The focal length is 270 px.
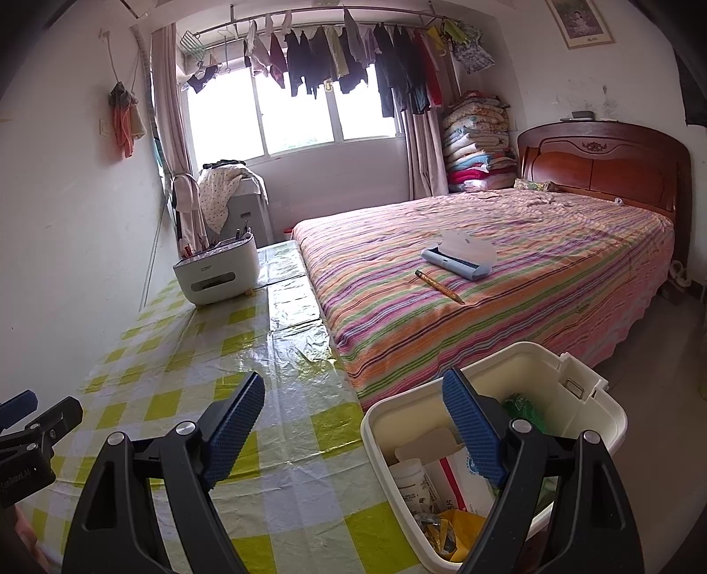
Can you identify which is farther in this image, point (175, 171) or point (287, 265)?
point (175, 171)

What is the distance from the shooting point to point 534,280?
16.03 inches

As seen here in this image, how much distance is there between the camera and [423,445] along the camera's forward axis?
24.2 centimetres

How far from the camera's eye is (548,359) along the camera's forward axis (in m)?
0.236

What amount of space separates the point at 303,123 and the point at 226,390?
2.875 metres

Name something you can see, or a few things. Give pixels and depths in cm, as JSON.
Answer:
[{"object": "white bottle", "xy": [409, 484], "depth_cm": 19.7}]

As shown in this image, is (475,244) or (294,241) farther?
(294,241)

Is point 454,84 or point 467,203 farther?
point 454,84

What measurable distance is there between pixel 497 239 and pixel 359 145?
8.125 ft

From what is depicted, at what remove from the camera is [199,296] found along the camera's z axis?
553 millimetres

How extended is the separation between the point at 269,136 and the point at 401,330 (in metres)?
2.764

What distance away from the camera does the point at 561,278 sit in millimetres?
418

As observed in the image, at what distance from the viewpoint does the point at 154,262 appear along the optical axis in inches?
44.99

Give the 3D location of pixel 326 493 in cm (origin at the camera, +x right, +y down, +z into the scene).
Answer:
(-2.0, 14.5, 16.6)

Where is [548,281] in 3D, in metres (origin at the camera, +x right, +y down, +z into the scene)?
(0.362, -0.035, 0.410)

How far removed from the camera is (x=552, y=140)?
1.526 meters

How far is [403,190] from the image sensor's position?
2.830 meters

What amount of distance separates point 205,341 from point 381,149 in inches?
112.00
